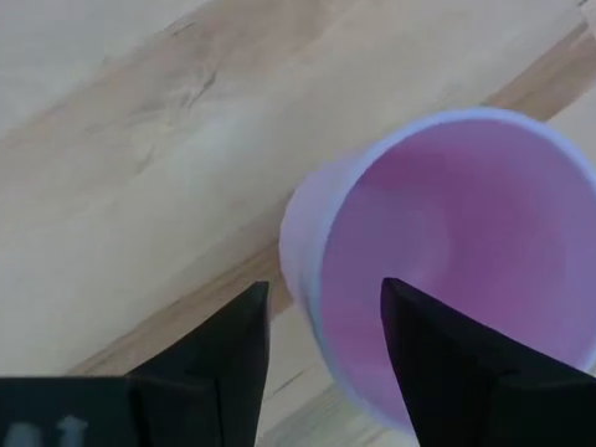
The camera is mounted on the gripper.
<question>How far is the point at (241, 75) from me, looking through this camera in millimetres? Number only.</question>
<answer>178</answer>
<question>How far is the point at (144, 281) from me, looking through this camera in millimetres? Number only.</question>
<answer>176</answer>
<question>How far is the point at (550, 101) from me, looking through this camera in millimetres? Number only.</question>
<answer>206</answer>
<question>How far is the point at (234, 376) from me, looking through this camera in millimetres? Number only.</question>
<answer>65</answer>
